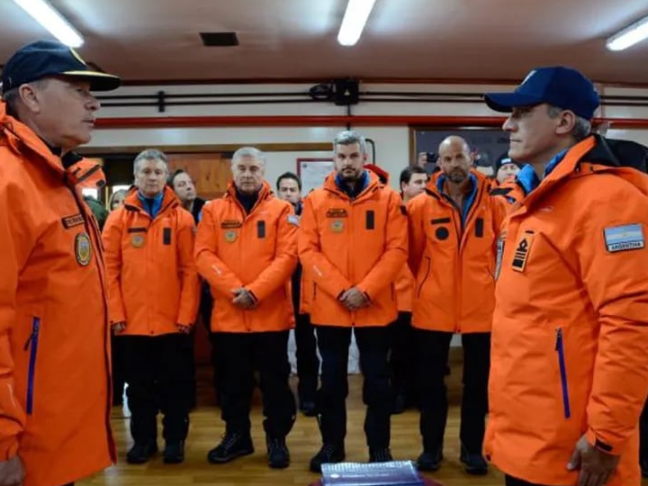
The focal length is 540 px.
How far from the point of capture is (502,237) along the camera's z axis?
1637 mm

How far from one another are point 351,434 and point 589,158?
9.20 ft

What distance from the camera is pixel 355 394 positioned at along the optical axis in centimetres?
461

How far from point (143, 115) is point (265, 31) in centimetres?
206

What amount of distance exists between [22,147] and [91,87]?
0.31 metres

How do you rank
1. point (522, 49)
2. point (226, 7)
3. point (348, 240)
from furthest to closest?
point (522, 49) → point (226, 7) → point (348, 240)

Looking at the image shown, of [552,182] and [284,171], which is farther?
[284,171]

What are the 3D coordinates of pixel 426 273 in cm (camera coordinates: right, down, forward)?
(58, 17, 311)

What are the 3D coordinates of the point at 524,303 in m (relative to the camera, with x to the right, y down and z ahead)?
(0.51, 0.16, 1.39)

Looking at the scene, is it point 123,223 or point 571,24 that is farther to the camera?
point 571,24

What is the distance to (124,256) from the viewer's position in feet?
10.5

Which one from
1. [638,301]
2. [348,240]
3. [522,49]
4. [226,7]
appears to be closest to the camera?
[638,301]

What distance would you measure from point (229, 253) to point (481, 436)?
5.85 feet

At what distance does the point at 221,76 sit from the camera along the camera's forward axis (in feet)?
19.8

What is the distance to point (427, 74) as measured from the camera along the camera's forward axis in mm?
6124

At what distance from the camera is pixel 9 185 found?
1174mm

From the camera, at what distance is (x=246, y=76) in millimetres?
6055

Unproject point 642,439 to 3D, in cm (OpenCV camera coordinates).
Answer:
(178, 110, 307)

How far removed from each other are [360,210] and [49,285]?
6.48 ft

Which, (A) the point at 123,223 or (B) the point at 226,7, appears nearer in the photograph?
(A) the point at 123,223

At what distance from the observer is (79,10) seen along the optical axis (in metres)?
4.25

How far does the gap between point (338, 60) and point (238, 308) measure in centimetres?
341

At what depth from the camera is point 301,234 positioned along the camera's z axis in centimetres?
312
